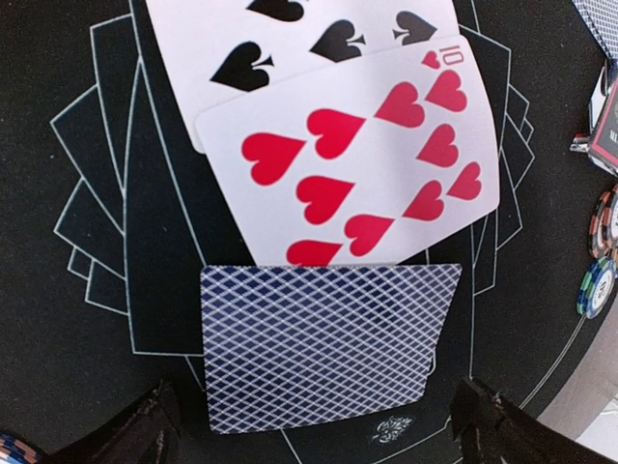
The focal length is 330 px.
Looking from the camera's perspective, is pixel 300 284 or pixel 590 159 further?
pixel 590 159

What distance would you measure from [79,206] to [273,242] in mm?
53

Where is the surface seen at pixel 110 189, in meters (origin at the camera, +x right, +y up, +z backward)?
(-0.051, 0.010, -0.071)

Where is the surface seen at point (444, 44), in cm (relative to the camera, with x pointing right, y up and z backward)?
(4.0, 5.5, -8.3)

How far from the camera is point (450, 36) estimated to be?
0.083 m

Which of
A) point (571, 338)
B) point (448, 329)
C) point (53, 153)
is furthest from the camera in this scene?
point (571, 338)

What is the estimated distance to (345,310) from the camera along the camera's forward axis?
3.84 inches

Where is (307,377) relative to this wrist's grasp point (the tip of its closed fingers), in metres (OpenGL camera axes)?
(-0.004, 0.006, -0.008)

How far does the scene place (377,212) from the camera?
9.1 centimetres

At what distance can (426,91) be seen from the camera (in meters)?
0.085

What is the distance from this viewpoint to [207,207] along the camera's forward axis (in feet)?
0.261

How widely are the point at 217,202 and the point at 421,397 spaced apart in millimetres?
115

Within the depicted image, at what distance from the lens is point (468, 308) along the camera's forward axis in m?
0.116

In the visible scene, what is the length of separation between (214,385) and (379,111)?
9.4cm

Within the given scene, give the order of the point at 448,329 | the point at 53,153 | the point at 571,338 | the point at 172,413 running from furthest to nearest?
the point at 571,338, the point at 448,329, the point at 172,413, the point at 53,153

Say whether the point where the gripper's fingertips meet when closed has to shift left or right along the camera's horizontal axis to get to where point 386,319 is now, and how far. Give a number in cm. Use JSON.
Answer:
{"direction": "right", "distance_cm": 2.2}

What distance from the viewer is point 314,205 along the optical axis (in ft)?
0.281

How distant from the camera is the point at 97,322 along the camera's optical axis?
78 mm

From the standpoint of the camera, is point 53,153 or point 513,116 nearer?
point 53,153

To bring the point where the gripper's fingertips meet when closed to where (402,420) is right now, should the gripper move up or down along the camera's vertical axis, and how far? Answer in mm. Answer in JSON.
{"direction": "down", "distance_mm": 30}

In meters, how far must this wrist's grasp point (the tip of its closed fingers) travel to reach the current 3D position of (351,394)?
0.020

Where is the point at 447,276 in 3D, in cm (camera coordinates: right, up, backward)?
(4.6, -1.6, -10.5)

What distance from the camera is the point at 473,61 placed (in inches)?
3.41

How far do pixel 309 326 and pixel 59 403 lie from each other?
9.6cm

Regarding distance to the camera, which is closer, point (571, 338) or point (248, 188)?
point (248, 188)

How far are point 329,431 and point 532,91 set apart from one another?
0.511ft

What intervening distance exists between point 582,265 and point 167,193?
199 mm
